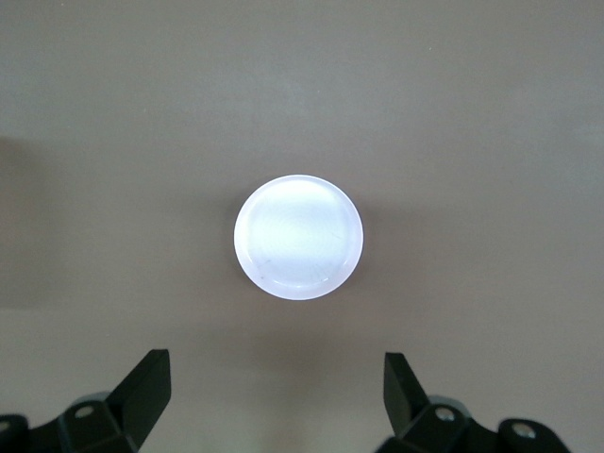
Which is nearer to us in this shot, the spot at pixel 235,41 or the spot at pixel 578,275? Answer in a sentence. The spot at pixel 235,41 is closer.
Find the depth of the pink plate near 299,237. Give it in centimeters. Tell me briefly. 54.1 cm, roughly.
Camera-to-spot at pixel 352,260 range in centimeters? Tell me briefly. Roughly 53.7 cm from the viewpoint.
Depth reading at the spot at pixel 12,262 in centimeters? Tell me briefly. 54.7 cm or so.
